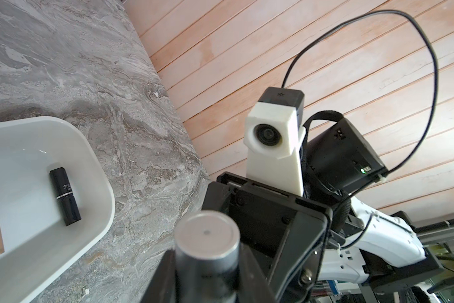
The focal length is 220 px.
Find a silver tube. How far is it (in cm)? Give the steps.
Position in the image: (206, 230)
Edge pixels: (176, 267), (237, 267)
Span in the image = 237 - 176 = 61 px
True span ≈ 2.2 cm
Distance = focal length · true span / span in the image = 220 · 2.2 / 61 = 7.9 cm
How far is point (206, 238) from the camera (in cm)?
8.0
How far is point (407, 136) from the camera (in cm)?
59.3
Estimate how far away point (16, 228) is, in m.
0.266
